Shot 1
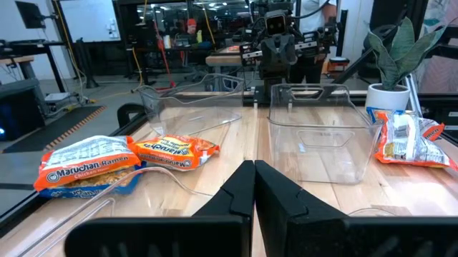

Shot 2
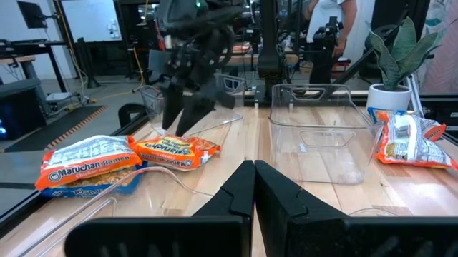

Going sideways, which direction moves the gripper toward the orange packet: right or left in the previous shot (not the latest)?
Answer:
left
